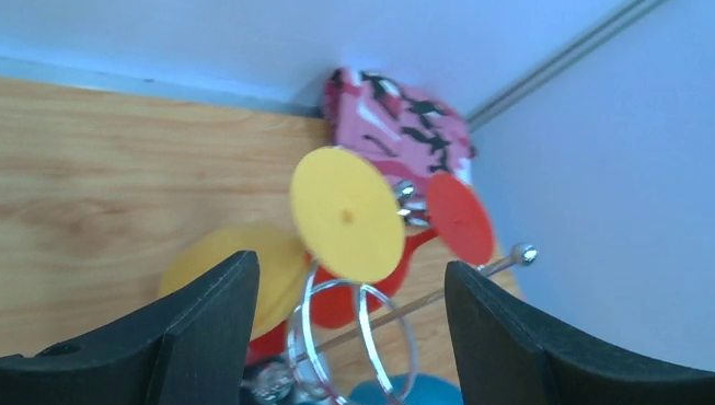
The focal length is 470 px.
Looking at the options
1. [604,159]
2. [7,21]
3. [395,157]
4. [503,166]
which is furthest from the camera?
[503,166]

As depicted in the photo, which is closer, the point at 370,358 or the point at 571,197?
the point at 370,358

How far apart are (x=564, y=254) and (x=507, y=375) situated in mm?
837

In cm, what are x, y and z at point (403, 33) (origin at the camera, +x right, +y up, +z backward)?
(6.1, 22.7, -63.5)

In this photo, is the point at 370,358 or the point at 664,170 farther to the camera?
the point at 664,170

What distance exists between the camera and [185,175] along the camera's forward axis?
19.60 inches

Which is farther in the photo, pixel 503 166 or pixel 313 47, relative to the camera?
pixel 503 166

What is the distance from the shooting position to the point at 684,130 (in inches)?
28.17

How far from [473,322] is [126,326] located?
74mm

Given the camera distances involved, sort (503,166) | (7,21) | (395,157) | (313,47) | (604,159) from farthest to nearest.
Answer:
(503,166)
(604,159)
(395,157)
(313,47)
(7,21)

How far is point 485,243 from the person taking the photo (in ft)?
1.163

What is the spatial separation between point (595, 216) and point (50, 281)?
2.582ft

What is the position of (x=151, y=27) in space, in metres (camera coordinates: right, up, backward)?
(-0.211, 0.178, -0.478)

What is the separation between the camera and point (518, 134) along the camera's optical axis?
0.901 meters

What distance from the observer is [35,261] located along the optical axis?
1.219 ft

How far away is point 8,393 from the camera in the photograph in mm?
46

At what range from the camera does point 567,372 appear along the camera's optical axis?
0.210 feet

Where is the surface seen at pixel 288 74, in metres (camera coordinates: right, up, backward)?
(-0.093, 0.171, -0.634)

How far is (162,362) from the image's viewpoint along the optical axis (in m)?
0.076

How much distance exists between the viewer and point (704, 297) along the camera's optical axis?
2.312 feet

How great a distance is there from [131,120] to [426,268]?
0.434m

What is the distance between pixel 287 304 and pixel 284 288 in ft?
0.036

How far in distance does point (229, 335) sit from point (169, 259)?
36.2cm
